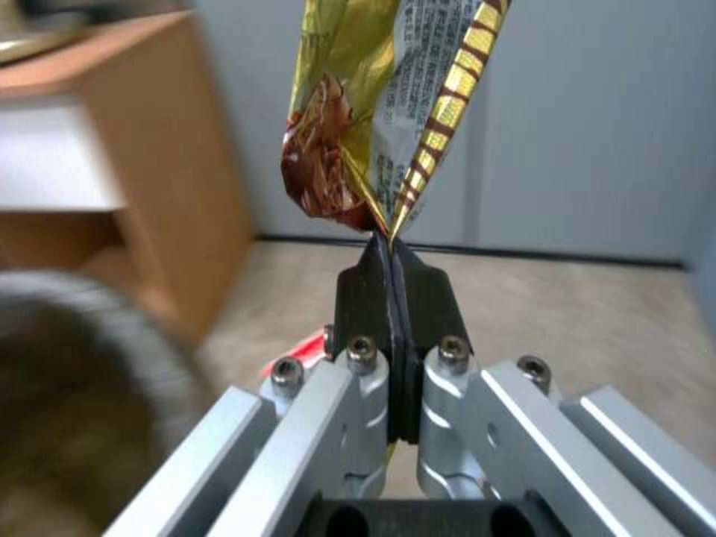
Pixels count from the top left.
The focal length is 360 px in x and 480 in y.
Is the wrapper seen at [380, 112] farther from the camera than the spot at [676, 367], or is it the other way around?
spot at [676, 367]

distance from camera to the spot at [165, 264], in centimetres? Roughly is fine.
65

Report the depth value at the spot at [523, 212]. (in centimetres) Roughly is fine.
73

